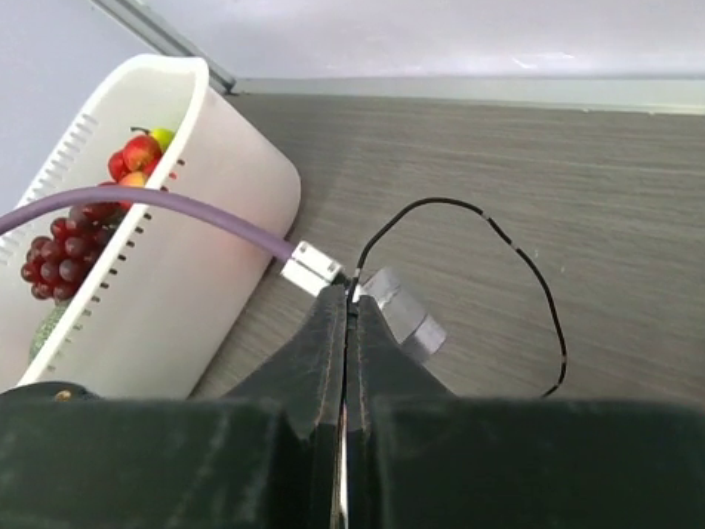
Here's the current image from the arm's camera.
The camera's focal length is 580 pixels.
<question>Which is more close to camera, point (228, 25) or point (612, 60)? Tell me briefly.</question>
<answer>Should be point (612, 60).</answer>
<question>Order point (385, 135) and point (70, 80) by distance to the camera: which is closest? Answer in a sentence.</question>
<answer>Point (385, 135) is nearer the lens.</answer>
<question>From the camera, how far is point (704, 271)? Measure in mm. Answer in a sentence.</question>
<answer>The depth is 292 millimetres.</answer>
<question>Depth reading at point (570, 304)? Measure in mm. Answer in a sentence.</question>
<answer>It's roughly 331 millimetres from the lens.</answer>
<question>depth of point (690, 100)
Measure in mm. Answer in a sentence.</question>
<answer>It's 339 millimetres away.</answer>
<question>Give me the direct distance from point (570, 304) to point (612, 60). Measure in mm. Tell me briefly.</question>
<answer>Best guess: 172 millimetres.</answer>
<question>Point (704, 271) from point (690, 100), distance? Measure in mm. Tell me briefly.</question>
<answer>approx 115 millimetres</answer>
